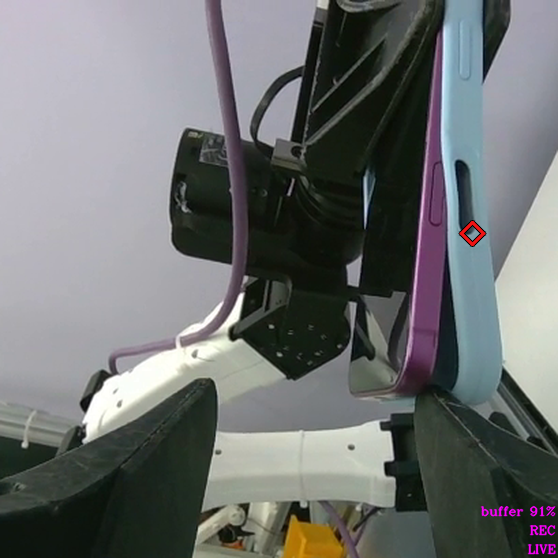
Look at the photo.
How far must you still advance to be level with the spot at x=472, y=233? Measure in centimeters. 2.4 cm
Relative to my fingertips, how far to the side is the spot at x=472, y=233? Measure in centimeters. 4.0 cm right
